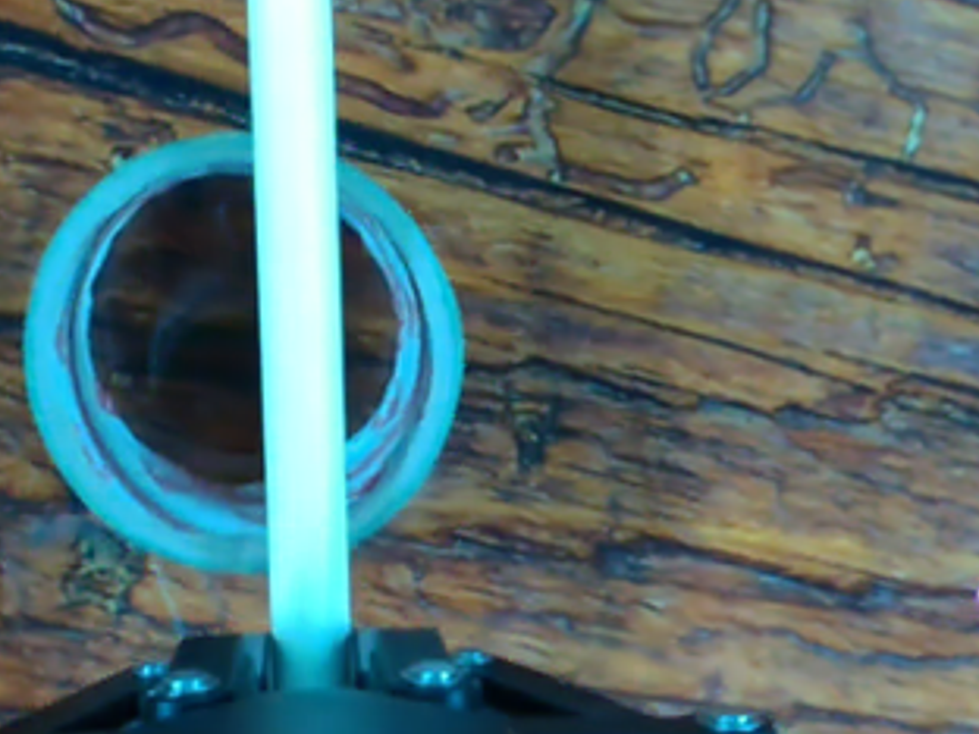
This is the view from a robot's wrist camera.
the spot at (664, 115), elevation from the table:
0 centimetres
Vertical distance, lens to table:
33 centimetres
